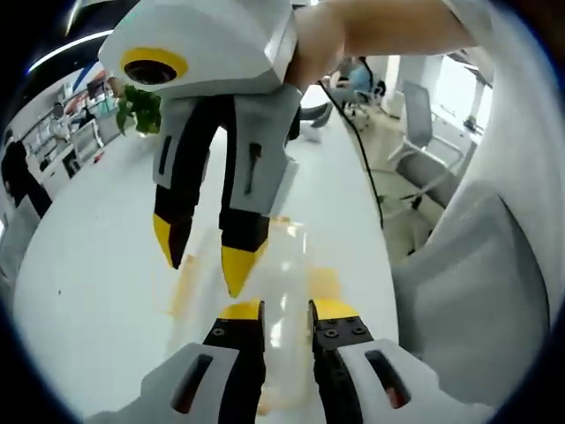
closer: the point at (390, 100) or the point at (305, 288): The point at (305, 288)
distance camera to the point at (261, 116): 8 cm
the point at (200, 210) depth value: 29 cm
